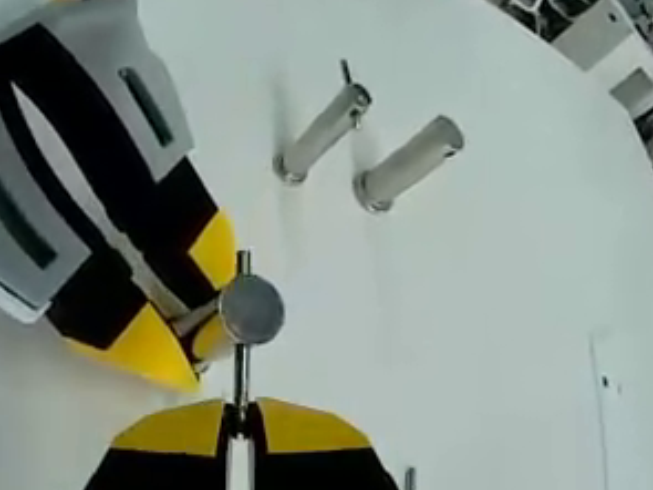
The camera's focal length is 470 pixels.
Depth of the surface at <399, 94> from the viewer? Roughly is fine.
I'd estimate 32 centimetres.
Determine whether the surface at <408, 174> is located at a distance greater than 30 centimetres from the camera. (yes/no)
No
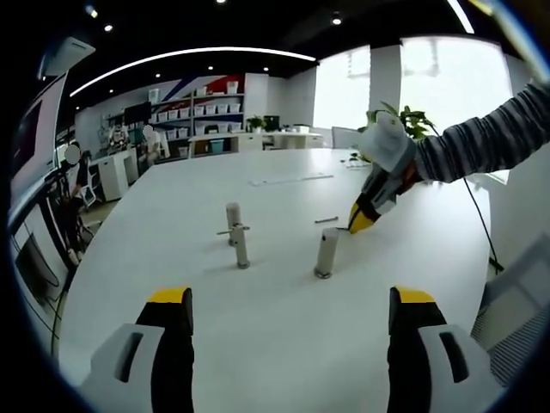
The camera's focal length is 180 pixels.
Depth of the pins at <241, 248> from the viewer? Roughly is fine.
I'd estimate 22 centimetres.
Determine whether the surface at <344, 301> is located at a distance greater than 10 centimetres from the camera. (yes/no)
Yes
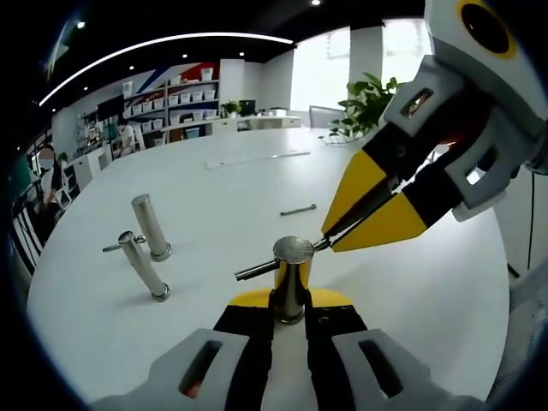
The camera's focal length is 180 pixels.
Depth of the surface at <251, 258> from the viewer? Roughly is fine.
I'd estimate 16 centimetres.
Determine whether the surface at <363, 92> is located at a distance greater than 30 centimetres from the camera. (yes/no)
Yes
